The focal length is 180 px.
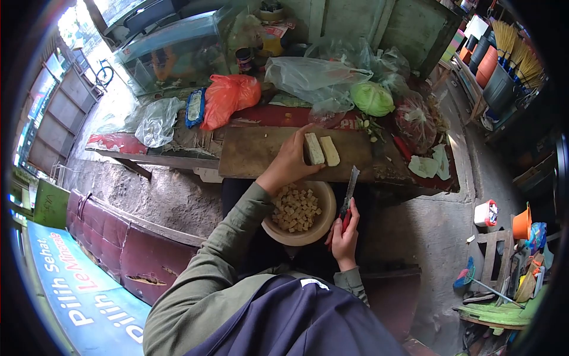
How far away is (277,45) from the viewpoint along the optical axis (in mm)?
586

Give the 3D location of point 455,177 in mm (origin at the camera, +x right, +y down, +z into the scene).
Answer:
(667, -12, 502)

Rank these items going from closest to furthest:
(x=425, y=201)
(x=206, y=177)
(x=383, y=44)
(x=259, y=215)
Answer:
(x=259, y=215) → (x=383, y=44) → (x=206, y=177) → (x=425, y=201)

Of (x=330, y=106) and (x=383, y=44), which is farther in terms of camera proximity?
(x=383, y=44)

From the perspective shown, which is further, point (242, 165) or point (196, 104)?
point (196, 104)

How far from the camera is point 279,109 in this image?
0.555 m

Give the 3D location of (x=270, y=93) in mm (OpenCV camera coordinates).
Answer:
(-64, -294, 567)

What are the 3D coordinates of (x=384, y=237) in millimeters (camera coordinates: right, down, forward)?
(635, 379, 1054)

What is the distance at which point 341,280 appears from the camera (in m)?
0.390

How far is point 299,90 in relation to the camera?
0.529 m

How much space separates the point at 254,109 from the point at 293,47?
41.7 cm

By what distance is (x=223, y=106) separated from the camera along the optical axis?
483mm

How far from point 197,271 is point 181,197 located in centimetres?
108.8

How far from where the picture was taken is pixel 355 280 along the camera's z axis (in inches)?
15.00

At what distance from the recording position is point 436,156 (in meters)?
0.504

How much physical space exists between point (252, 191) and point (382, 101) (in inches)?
18.41

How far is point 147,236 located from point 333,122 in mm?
928

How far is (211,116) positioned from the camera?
0.492m

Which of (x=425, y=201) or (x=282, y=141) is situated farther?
(x=425, y=201)

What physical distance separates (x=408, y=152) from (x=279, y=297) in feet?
1.849

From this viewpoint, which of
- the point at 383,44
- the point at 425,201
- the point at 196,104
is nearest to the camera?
the point at 196,104

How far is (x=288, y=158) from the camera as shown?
401mm

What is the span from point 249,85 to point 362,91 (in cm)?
34.3
